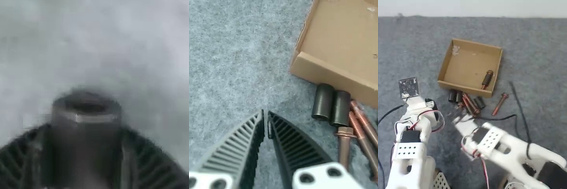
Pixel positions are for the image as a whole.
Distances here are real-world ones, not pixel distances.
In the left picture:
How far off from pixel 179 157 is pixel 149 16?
0.04 meters

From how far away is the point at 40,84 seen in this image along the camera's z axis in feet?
0.39

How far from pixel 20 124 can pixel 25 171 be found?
0.02 metres

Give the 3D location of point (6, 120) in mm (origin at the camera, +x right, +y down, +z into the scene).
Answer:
(-25, 7, 125)

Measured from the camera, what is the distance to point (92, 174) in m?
0.11

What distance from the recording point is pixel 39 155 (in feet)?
0.37

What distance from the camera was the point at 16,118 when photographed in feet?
0.41

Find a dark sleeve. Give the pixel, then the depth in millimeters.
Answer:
(80, 172), 112 millimeters

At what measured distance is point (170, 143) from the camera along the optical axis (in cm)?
12.4

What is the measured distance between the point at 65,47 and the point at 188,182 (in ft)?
0.15

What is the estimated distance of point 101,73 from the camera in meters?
0.12

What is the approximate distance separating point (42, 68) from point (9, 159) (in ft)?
0.08

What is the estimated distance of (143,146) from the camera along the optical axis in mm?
118

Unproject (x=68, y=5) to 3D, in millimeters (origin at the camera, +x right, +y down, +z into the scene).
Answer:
(-7, -23, 111)

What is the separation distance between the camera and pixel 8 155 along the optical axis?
0.11 metres
